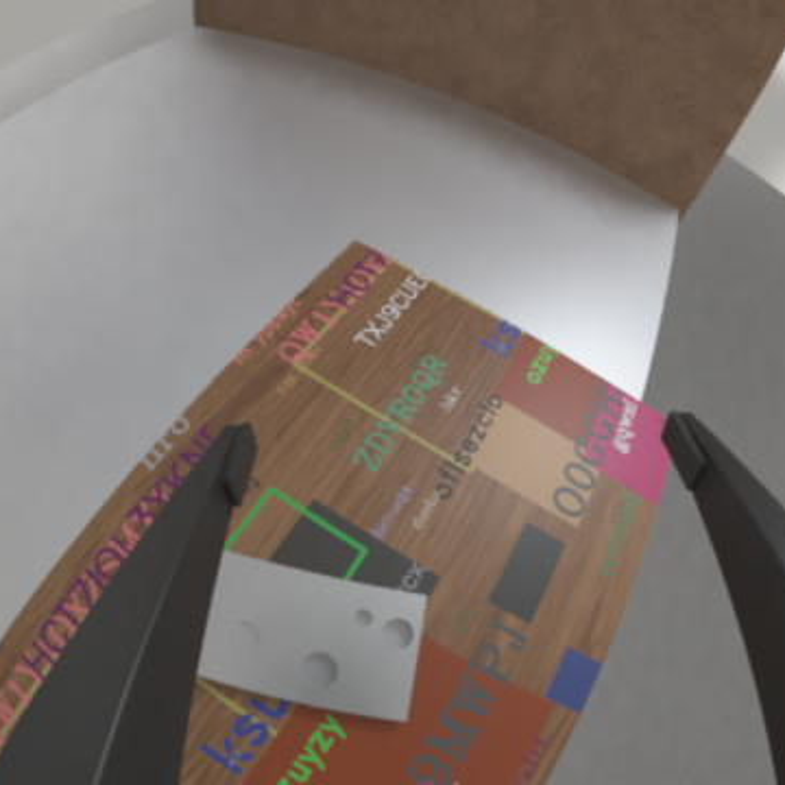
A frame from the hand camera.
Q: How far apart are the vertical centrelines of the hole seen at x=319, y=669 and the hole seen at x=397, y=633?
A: about 6cm
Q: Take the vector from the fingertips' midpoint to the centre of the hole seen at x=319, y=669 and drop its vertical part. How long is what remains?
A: about 6cm
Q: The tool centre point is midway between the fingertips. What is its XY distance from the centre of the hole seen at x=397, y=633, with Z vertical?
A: about 3cm
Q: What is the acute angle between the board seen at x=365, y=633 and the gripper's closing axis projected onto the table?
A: about 10°
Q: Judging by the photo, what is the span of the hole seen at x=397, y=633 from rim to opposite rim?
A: about 2cm
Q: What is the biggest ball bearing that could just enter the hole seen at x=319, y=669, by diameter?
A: about 2cm
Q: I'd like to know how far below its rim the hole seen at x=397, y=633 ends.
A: about 1cm
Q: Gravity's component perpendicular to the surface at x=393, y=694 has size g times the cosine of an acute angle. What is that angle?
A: about 0°
